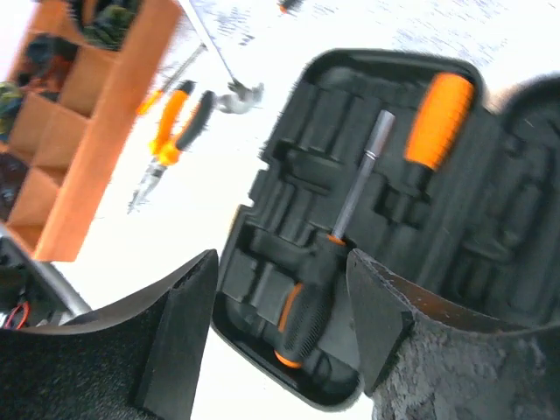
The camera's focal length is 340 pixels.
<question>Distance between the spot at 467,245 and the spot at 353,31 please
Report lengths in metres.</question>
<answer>0.212 m</answer>
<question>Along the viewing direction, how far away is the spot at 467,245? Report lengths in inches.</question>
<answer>8.4 in</answer>
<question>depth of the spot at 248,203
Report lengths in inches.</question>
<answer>12.7 in</answer>
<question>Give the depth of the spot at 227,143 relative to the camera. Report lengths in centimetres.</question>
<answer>34.9 cm</answer>
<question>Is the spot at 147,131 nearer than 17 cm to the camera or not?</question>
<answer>no</answer>
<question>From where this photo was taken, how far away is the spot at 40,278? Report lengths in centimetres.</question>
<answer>44.8 cm</answer>
